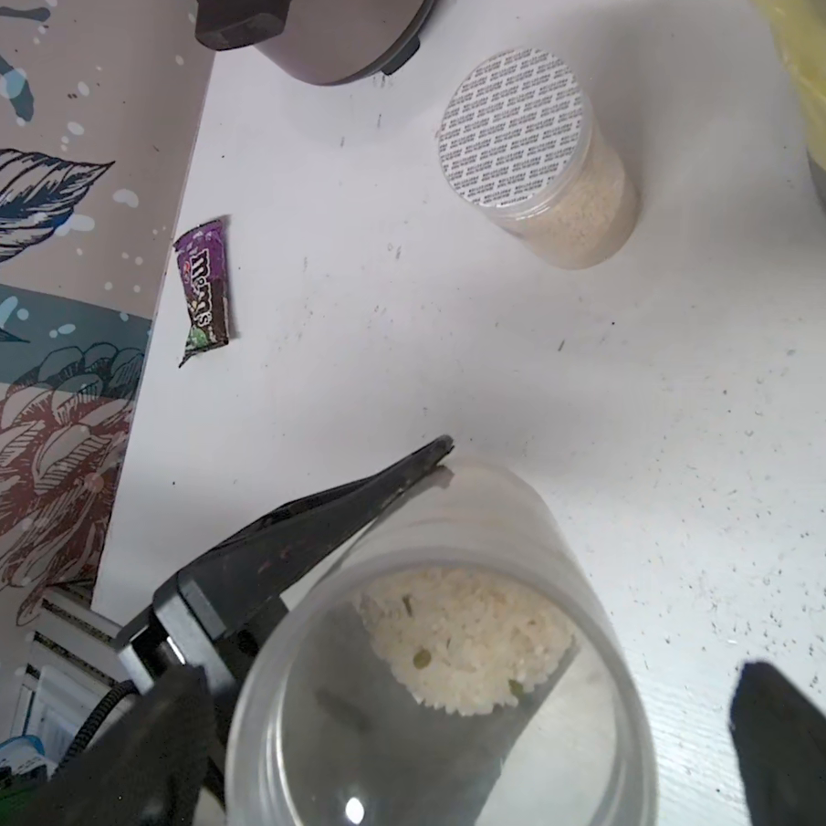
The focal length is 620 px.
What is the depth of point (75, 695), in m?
0.574
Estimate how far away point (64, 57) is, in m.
0.594
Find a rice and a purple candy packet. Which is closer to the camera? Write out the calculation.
Rice: pixel (467, 634), depth ≈ 16.6 cm
Purple candy packet: pixel (199, 250), depth ≈ 58.3 cm
Compare the depths: 16.6 < 58.3
Answer: rice
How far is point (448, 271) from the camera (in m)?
0.469
